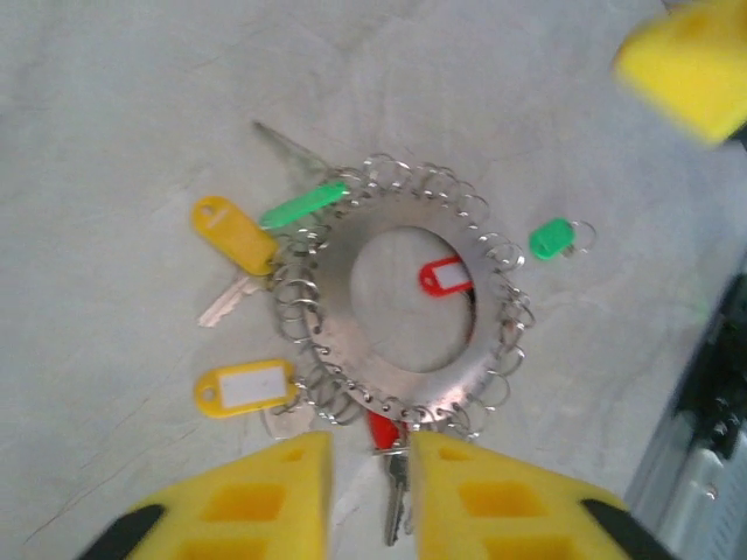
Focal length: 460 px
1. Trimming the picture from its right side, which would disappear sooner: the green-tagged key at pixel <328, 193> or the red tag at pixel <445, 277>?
the red tag
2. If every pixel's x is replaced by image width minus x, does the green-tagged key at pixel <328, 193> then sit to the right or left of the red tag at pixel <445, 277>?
right
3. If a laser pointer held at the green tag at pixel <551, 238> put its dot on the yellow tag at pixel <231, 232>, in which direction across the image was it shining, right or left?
left
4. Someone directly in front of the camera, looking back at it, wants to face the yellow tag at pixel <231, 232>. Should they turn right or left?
right
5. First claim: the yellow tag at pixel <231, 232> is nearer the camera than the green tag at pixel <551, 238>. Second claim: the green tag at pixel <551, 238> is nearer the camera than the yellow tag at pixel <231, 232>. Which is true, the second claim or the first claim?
the first claim
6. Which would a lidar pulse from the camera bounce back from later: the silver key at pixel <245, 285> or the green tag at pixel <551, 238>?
the green tag
